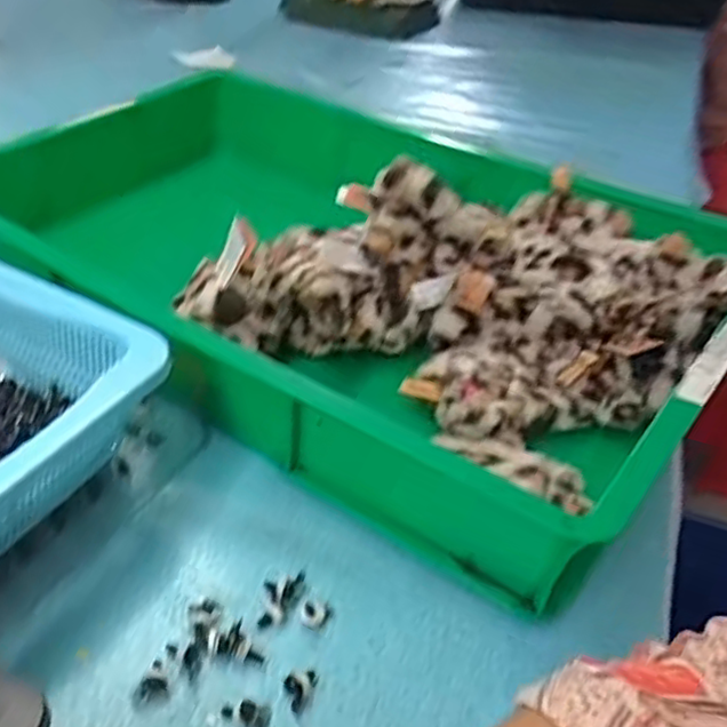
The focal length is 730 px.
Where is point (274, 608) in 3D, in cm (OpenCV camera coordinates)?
(-4.6, 12.7, 36.1)

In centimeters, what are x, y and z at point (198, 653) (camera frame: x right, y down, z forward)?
(-8.2, 14.4, 33.9)

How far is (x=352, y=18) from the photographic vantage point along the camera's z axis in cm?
125.6

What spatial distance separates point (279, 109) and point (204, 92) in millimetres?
75

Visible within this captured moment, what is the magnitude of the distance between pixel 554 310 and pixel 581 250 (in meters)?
0.094

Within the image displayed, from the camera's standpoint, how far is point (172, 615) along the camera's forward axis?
357 millimetres

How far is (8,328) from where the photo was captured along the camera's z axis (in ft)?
1.438

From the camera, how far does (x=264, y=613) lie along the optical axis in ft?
1.193

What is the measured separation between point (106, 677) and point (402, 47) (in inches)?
43.41

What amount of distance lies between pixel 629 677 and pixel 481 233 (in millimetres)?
380

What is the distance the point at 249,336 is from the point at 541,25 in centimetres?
107.6

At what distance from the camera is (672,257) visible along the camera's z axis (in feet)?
1.837

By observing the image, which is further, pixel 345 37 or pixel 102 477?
pixel 345 37

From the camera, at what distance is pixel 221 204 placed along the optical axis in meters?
0.807

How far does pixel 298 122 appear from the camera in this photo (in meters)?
0.738

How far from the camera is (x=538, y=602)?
377 millimetres

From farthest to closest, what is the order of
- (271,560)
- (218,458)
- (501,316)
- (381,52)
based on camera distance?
(381,52) > (501,316) > (218,458) > (271,560)

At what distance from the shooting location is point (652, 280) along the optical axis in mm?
533

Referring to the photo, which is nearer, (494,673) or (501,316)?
(494,673)

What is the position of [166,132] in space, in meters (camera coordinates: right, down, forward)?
(-0.202, -0.230, 0.749)

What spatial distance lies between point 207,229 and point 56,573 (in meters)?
0.525

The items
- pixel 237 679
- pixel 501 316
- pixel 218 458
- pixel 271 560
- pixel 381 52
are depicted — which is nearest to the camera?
pixel 237 679

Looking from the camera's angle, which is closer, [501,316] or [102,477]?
[102,477]
